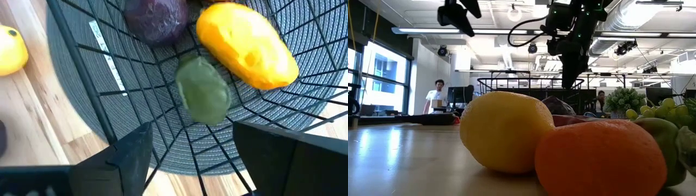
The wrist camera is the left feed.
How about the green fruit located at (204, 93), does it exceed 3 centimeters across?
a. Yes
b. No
a

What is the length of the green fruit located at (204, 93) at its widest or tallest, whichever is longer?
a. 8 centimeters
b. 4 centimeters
a

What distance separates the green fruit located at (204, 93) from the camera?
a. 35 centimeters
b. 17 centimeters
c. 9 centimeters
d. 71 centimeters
b

